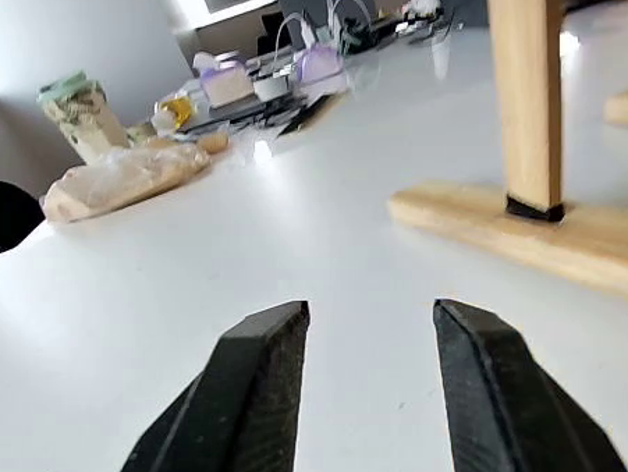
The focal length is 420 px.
[request] From where this photo was taken, how far away is the spot at pixel (155,435)?
A: 3.0 centimetres
B: 6.0 centimetres
C: 12.1 centimetres
D: 24.2 centimetres
[reply] B
[request] What is the depth value of the spot at pixel (552,153)?
A: 19.4 centimetres
B: 30.8 centimetres
[reply] A
[request] Find the real distance, not the image one, between the spot at pixel (155,435) and the spot at pixel (394,449).
A: 10.5 centimetres
B: 21.7 centimetres
[reply] A
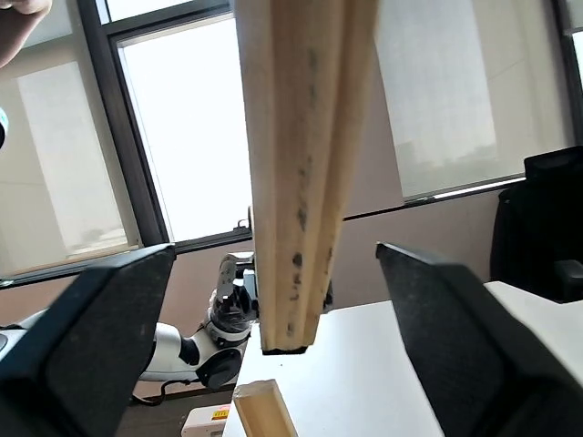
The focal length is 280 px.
[request] From where this photo was taken, how far away is the leg @ (301,165)?
A: 23.5 centimetres
B: 4.4 centimetres
C: 13.4 centimetres
D: 7.7 centimetres
[reply] D
[request] What is the depth value of the spot at pixel (289,129)?
A: 0.9 centimetres
B: 1.8 centimetres
C: 7.1 centimetres
D: 3.6 centimetres
[reply] C
[request] Find the real distance, not the image one, between the leg @ (301,165) and the spot at pixel (286,259).
A: 2.3 centimetres
B: 6.4 centimetres
C: 3.9 centimetres
D: 1.4 centimetres
[reply] C
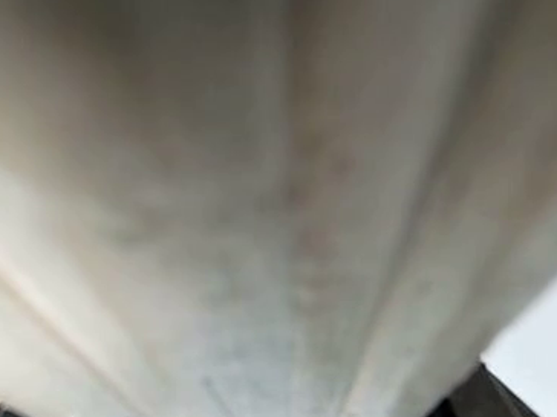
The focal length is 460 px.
[request] From where this photo was taken, how far away is the spot at pixel (470,402)?
A: 6.2 centimetres
B: 3.6 centimetres
[reply] A
[request] What is the depth value of the pale short leg @ (245,185)?
A: 4.3 centimetres
B: 8.8 centimetres
[reply] A
[request] Find the real distance, not the image one, between the spot at pixel (84,167) and the pale short leg @ (245,185). Answer in centimeters.
[reply] 1.4 centimetres
